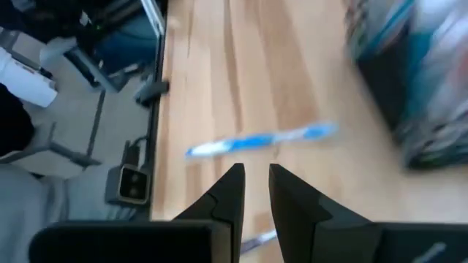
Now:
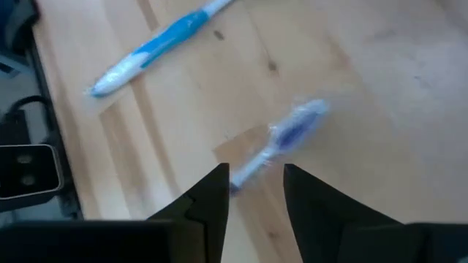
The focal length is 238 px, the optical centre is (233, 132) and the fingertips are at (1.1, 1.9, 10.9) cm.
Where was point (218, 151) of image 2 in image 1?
[257, 219]
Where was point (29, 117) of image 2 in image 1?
[141, 149]
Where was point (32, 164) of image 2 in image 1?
[137, 182]
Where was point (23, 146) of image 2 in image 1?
[137, 169]
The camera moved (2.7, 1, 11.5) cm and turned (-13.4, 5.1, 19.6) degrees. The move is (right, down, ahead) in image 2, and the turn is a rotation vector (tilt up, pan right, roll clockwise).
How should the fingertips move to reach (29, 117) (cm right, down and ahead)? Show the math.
Same point in image 1: (141, 149)
Lens distortion: small
With the camera's turn undone = (141, 149) rotated by (13.4, -5.1, -19.6) degrees = (119, 128)
Shift in x = 119 - 29 = 90 px
Pixels from centre = 119 - 233 = -114 px
Depth = (focal length × move right - pixels from centre × move ahead) / shift = (238 × 2.7 - (-114) × 11.5) / 90 = (642.6 - (-1311)) / 90 = 1953.6 / 90 = 21.7 cm
Right of the camera ≈ -18.9 cm
Down from the camera ≈ -1.3 cm
From the fingertips = (right, down, depth) - fingertips = (-18.9, -1.3, 21.7) - (1.1, 1.9, 10.9) = (-20.0, -3.2, 10.8) cm
Between the fingers? no
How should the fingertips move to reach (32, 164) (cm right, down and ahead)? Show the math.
Same point in image 1: (137, 182)
Lens distortion: small
With the camera's turn undone = (137, 182) rotated by (13.4, -5.1, -19.6) degrees = (129, 160)
Shift in x = 129 - 32 = 97 px
Pixels from centre = 129 - 233 = -104 px
Depth = (focal length × move right - pixels from centre × move ahead) / shift = (238 × 2.7 - (-104) × 11.5) / 97 = (642.6 - (-1196)) / 97 = 1838.6 / 97 = 19.0 cm
Right of the camera ≈ -16.3 cm
Down from the camera ≈ 2.6 cm
From the fingertips = (right, down, depth) - fingertips = (-16.3, 2.6, 19.0) - (1.1, 1.9, 10.9) = (-17.4, 0.7, 8.1) cm
Between the fingers? no
